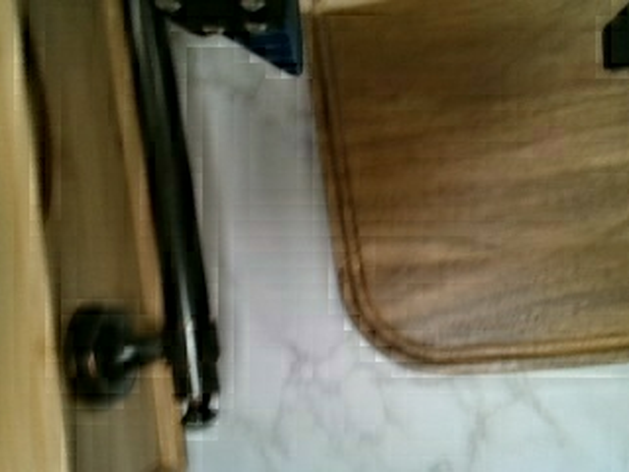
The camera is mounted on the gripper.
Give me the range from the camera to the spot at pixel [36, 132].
26.2 cm
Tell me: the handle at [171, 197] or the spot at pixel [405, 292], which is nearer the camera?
the handle at [171, 197]
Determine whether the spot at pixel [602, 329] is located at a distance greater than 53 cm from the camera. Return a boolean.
false
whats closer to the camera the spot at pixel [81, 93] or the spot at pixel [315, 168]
the spot at pixel [81, 93]
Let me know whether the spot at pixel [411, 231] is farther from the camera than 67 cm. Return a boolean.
false
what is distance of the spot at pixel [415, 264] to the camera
34.0 cm
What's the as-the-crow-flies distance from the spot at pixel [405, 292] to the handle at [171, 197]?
13.9 cm
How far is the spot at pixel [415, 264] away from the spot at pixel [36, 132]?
20.1 cm
